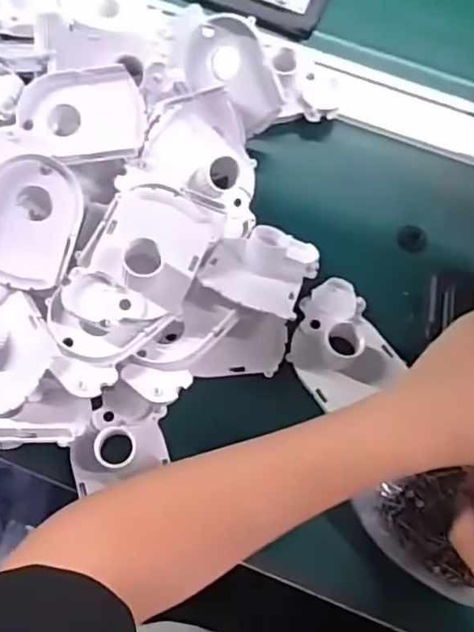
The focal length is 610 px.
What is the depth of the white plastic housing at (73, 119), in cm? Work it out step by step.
Edge pixels: (17, 114), (146, 114)
Real size: about 9.0 cm
Apparent size = 146 - 17 = 129 px
Depth = focal length * real size / apparent size = 610 * 9.0 / 129 = 42.6 cm
